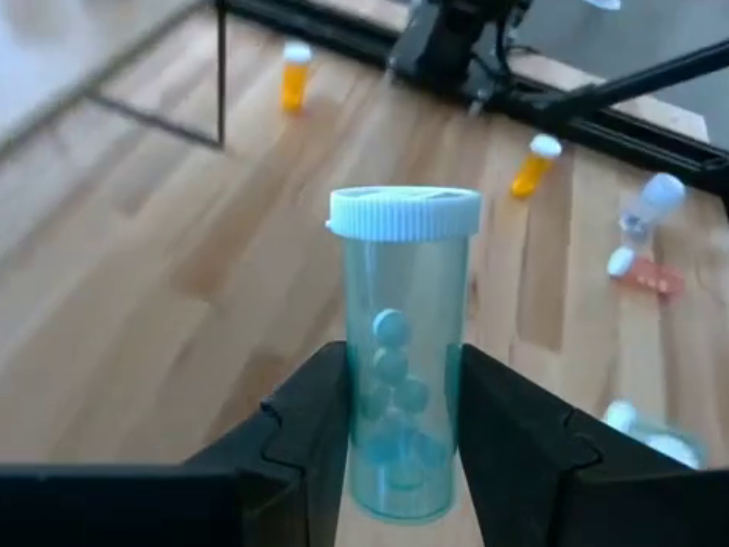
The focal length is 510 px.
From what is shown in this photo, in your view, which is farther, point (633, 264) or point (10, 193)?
point (633, 264)

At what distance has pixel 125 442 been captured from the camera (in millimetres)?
295

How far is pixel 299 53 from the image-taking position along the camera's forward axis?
479 mm

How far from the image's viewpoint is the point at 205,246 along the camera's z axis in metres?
0.39

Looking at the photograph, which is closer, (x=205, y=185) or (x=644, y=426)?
(x=644, y=426)

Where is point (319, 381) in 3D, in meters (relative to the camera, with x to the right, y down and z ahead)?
(-0.008, 0.018, 0.083)

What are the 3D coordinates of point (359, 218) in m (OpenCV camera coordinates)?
(-0.001, -0.009, 0.087)

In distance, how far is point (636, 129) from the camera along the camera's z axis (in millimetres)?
603

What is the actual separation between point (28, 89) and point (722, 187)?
65.7 centimetres

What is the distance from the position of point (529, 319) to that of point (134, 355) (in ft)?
0.98

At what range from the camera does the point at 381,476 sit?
0.10 m

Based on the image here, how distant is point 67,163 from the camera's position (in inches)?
16.41

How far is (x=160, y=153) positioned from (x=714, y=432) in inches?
20.03

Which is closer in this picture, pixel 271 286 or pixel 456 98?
pixel 271 286

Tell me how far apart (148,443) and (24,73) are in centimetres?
21.2

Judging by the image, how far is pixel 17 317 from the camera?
0.33m

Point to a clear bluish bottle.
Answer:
[401, 339]

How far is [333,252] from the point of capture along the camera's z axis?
0.42 m
